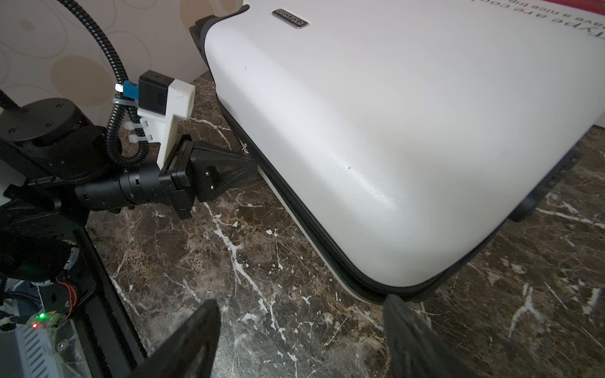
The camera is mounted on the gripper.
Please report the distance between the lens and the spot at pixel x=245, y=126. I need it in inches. 10
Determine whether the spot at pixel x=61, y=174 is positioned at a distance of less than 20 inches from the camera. Yep
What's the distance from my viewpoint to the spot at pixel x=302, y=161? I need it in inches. 6
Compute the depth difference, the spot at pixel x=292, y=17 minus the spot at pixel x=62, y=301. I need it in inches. -4
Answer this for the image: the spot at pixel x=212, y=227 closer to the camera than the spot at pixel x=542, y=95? Nope
